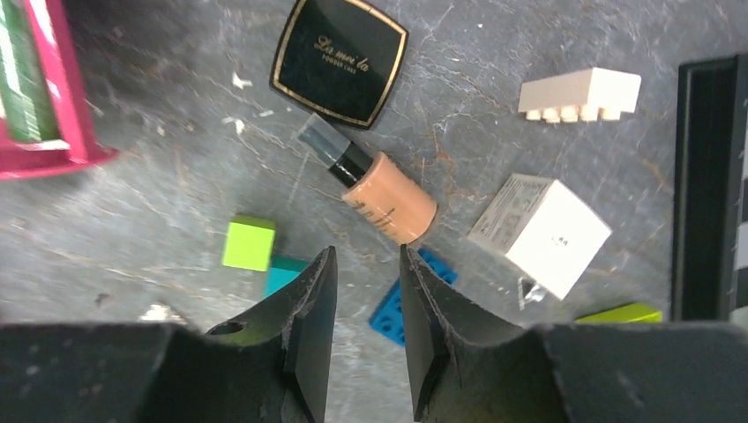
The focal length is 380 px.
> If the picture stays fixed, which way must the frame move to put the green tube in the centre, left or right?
left
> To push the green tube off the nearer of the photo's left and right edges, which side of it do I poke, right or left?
right
